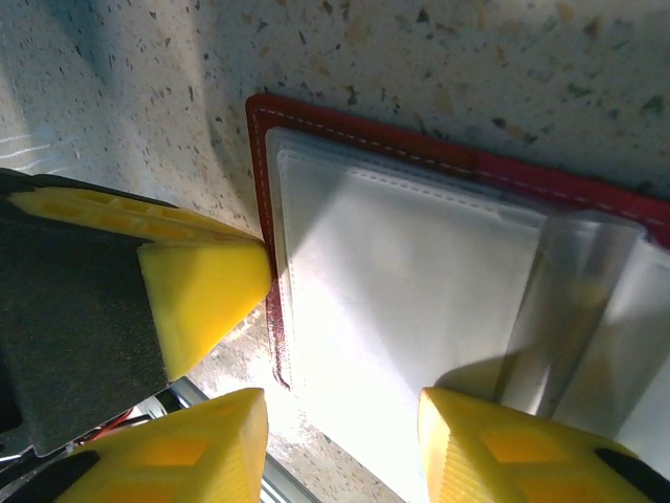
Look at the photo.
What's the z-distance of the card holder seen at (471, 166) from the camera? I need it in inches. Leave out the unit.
2.6
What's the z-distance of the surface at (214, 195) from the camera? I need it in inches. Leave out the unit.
5.3
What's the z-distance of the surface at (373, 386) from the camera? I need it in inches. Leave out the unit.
4.2
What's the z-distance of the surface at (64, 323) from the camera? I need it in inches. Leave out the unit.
3.4
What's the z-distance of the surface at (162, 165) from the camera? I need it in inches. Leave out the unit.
5.8
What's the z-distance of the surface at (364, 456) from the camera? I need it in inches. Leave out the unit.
5.0
